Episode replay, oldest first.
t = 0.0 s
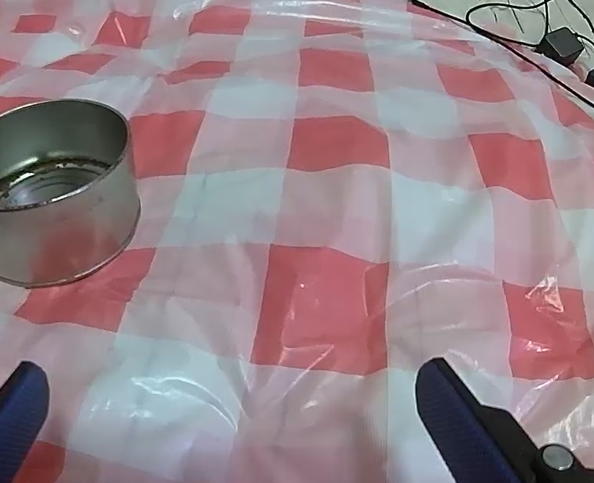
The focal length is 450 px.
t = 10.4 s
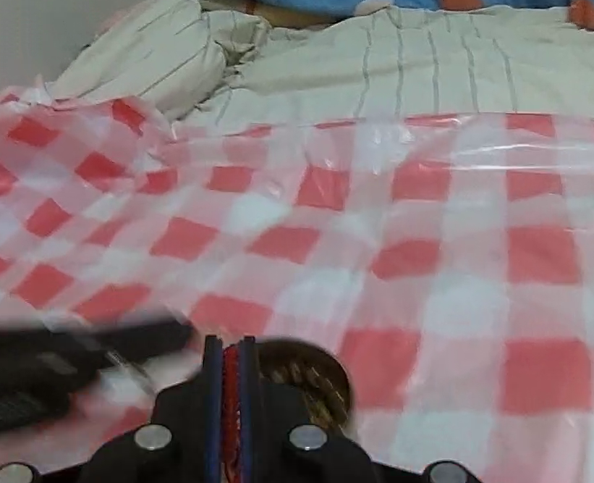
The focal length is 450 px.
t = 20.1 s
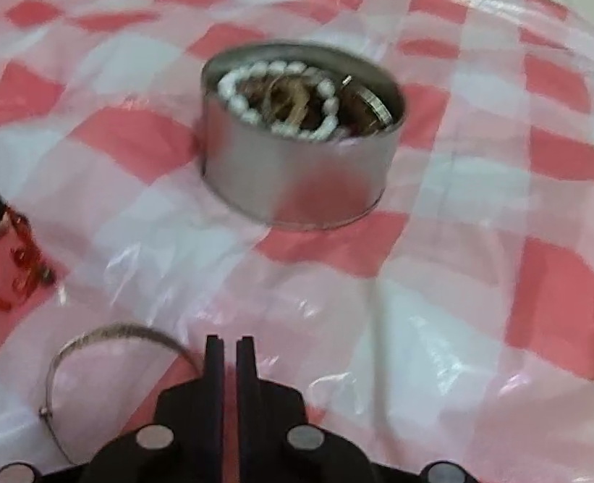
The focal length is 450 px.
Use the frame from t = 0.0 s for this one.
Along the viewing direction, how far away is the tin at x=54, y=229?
0.172 m
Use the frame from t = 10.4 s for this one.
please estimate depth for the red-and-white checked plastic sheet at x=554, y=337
0.240 m
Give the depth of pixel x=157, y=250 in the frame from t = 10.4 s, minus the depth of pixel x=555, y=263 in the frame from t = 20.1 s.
0.252 m
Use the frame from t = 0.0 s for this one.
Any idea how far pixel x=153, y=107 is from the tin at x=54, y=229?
0.144 m
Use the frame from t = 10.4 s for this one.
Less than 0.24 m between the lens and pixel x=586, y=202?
No
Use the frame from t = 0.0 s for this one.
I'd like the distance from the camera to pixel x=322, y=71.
0.323 m
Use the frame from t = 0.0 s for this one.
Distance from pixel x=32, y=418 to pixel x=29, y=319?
0.106 m
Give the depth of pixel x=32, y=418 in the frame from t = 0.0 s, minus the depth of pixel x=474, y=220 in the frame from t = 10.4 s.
-0.272 m
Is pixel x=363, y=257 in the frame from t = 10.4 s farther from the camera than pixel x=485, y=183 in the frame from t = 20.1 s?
Yes
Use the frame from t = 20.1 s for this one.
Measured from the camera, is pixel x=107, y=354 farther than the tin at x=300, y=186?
No
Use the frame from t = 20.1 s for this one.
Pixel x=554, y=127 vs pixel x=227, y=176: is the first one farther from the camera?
Yes
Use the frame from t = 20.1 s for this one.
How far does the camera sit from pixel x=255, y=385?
0.099 m
